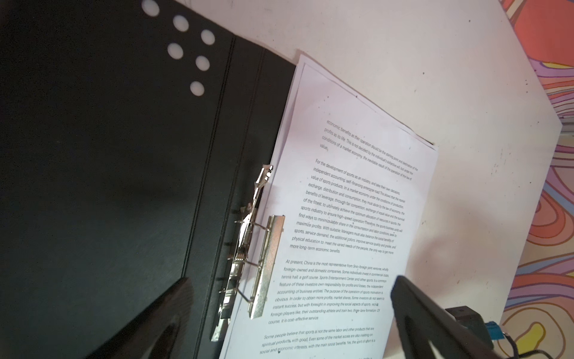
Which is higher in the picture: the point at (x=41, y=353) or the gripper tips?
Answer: the gripper tips
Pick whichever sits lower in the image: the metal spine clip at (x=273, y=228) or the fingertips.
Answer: the fingertips
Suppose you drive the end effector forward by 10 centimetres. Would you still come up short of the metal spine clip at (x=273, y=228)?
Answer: no
